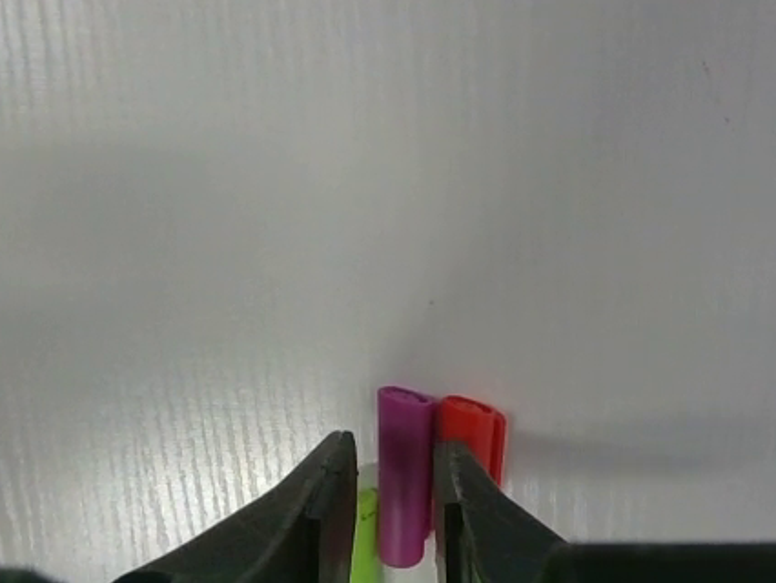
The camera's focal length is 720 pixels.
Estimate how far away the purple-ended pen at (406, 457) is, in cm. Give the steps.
Actual size ≈ 4.2 cm
Endpoints: (406, 388), (406, 567)
Size in the image = 567 − 388 = 179 px
Depth = focal length × actual size ÷ size in the image = 720 × 4.2 ÷ 179 = 16.9 cm
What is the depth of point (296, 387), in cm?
16.3
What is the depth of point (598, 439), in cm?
16.3
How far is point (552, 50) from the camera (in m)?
0.142
